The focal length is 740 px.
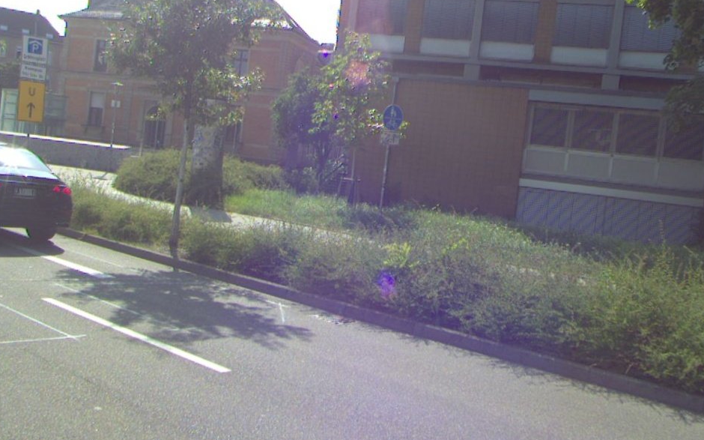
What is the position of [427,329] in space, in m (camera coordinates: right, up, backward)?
(0.83, -1.15, -8.16)

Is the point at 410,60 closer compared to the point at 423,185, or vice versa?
the point at 423,185

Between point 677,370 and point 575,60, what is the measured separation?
1283 inches

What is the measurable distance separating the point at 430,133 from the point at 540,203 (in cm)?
453

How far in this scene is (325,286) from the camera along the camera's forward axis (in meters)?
9.46

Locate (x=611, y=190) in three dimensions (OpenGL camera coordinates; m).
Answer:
(8.63, 0.97, -24.64)

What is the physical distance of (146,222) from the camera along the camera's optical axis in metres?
13.1

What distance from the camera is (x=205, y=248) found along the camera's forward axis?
11092 mm

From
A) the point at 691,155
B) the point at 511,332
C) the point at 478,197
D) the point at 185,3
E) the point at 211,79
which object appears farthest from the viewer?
the point at 478,197

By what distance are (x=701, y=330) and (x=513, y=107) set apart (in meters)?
19.4

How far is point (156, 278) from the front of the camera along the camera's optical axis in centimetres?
970

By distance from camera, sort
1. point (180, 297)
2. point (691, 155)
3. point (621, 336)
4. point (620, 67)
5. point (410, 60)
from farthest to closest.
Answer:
point (410, 60)
point (620, 67)
point (691, 155)
point (180, 297)
point (621, 336)

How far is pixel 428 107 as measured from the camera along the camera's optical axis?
26.7 m

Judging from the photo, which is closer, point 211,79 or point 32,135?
point 211,79

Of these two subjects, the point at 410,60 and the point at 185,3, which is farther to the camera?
the point at 410,60

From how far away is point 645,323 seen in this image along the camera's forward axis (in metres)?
7.16

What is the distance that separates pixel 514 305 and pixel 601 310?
85cm

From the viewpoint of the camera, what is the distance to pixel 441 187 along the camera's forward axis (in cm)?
2657

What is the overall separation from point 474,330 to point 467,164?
18.5 m

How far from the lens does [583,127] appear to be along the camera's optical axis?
25046mm

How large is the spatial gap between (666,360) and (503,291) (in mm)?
1937

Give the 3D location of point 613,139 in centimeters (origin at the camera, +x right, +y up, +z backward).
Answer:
(872, 258, -2473)

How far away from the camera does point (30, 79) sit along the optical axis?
16495 mm
